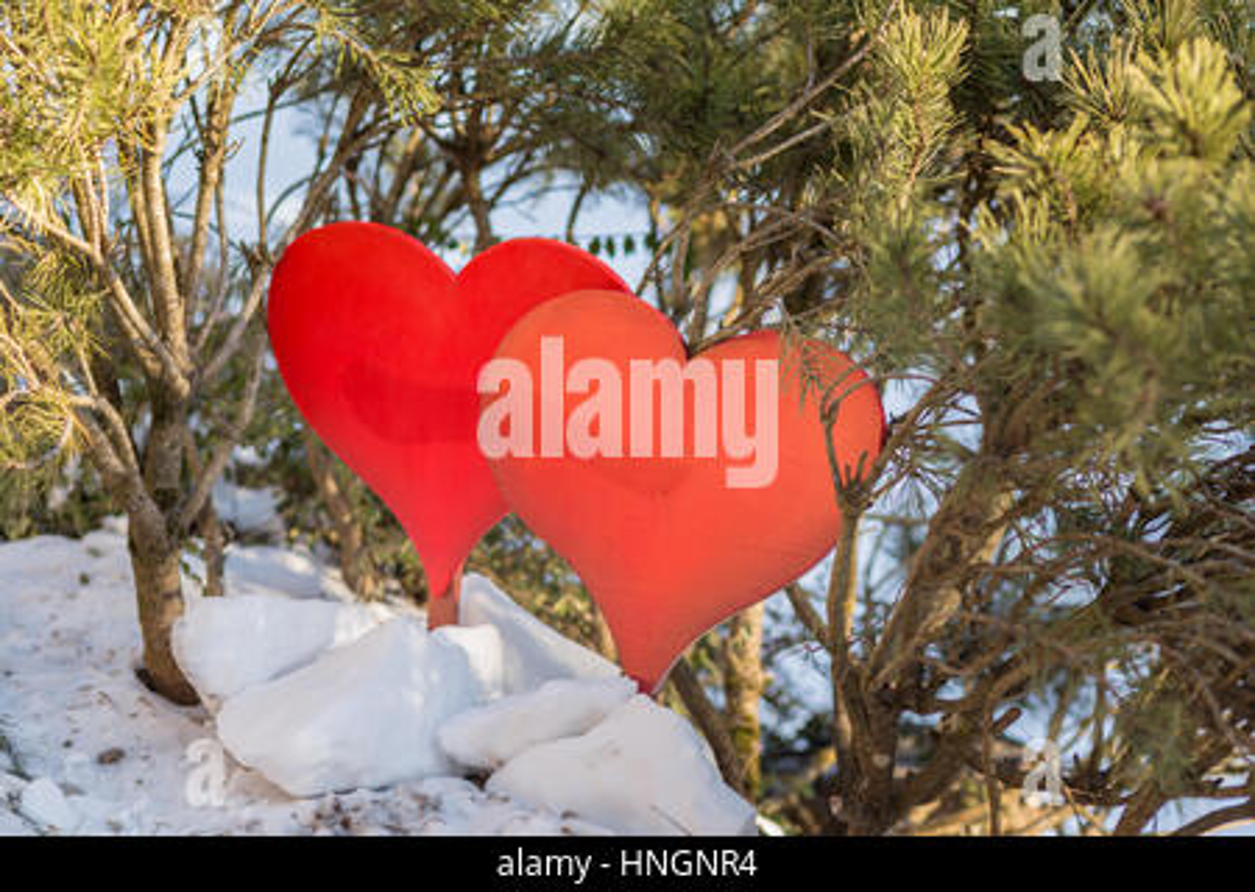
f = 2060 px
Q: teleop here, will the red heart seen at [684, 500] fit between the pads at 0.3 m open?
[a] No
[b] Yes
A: [a]
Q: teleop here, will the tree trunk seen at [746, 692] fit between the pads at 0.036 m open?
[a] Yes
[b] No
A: [b]
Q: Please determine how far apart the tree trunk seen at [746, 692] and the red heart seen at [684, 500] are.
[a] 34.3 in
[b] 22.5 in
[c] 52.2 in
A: [c]
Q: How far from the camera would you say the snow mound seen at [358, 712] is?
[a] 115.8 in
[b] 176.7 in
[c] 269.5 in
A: [a]
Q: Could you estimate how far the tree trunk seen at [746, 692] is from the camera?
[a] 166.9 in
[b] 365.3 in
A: [a]
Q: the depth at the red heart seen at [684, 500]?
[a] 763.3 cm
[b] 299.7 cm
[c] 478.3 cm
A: [b]
